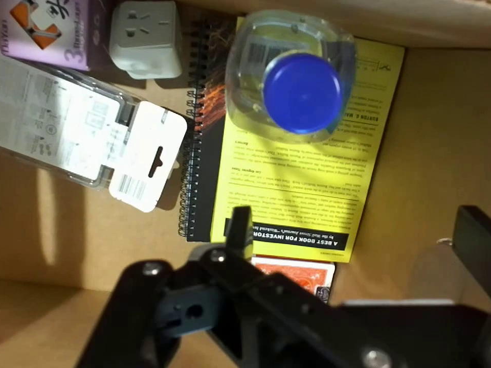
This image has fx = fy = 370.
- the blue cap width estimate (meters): 0.029
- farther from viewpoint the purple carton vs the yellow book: yellow book
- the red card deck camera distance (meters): 0.408
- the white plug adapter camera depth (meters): 0.282
